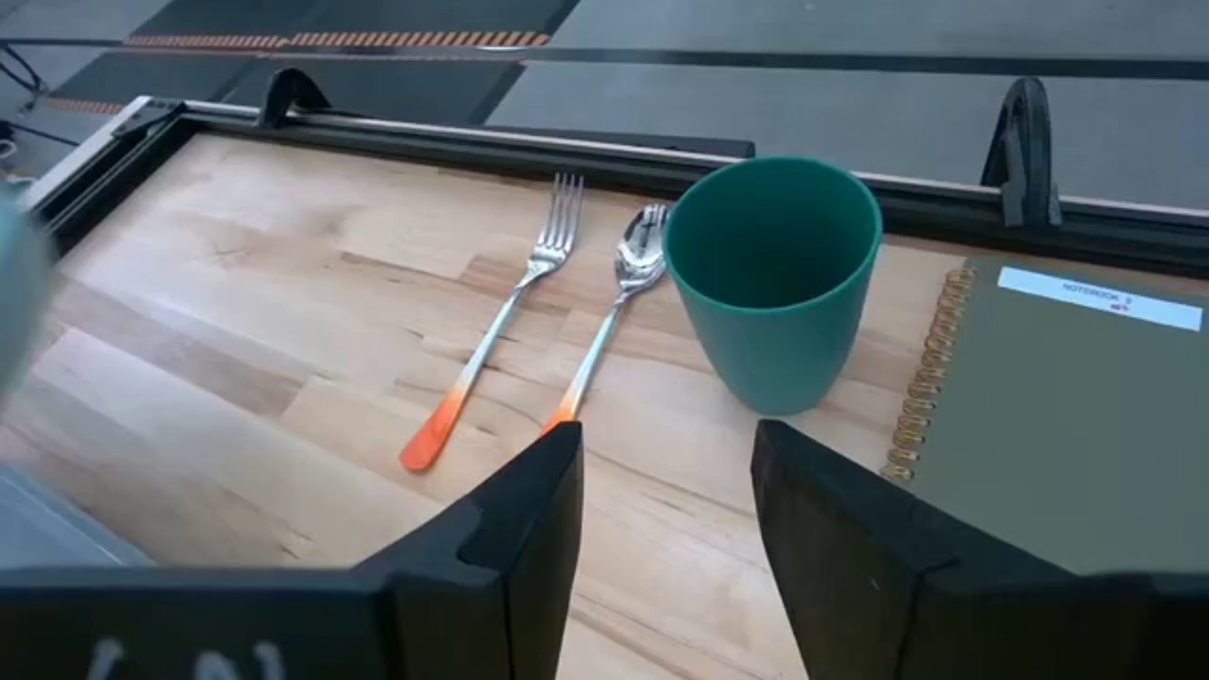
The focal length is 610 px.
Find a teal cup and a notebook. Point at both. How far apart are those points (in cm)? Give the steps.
Teal cup: at (775, 225), depth ≈ 26.1 cm
Notebook: at (1051, 435), depth ≈ 24.9 cm
Difference in the image plane ≈ 14.1 cm
Depth difference = 26.1 - 24.9 = 1.2 cm
Total distance = √(difference in the image plane² + depth difference²) = √(14.1² + 1.2²) = 14.2 cm
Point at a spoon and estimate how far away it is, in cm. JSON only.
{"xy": [639, 263], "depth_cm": 35.3}
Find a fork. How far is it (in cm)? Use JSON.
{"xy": [556, 238], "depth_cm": 40.0}
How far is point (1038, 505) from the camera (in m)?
0.24
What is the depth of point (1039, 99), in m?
0.30
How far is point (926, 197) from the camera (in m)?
0.33
